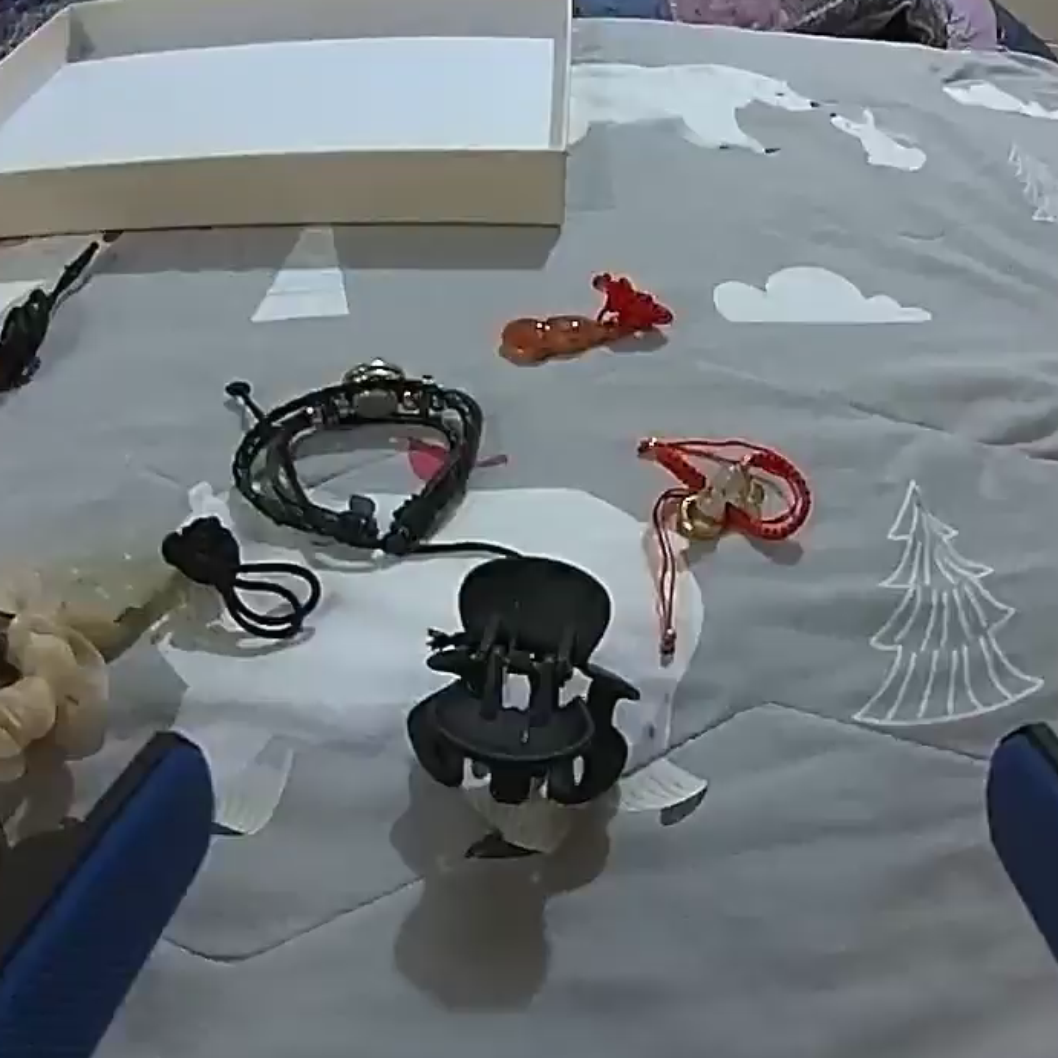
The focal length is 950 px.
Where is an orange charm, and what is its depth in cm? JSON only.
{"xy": [577, 328], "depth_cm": 31.3}
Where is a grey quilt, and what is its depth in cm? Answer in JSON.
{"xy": [899, 524], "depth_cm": 26.4}
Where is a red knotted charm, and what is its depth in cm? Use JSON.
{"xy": [731, 501], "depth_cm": 26.5}
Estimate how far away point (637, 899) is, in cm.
18.6
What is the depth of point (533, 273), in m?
0.343
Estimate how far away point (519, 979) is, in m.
0.172
